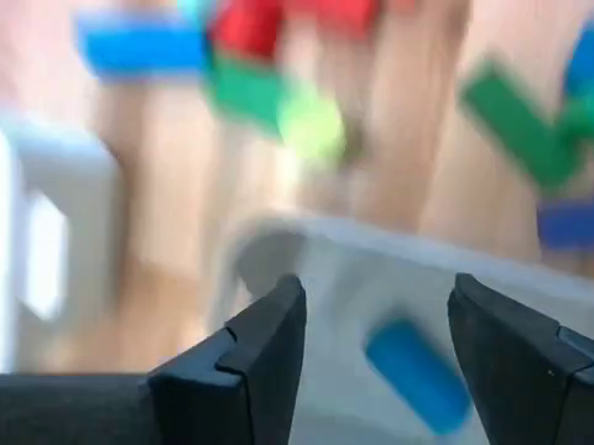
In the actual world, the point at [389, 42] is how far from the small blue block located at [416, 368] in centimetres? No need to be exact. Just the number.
18
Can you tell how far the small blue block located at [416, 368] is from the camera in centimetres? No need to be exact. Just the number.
21
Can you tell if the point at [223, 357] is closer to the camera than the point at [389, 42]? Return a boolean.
true
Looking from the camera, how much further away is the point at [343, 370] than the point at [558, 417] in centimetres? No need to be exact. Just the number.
19
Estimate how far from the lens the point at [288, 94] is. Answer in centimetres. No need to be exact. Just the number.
22
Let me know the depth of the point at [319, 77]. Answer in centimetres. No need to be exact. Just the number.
23
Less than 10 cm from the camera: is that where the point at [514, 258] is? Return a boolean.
false
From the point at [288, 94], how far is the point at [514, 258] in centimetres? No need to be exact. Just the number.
16
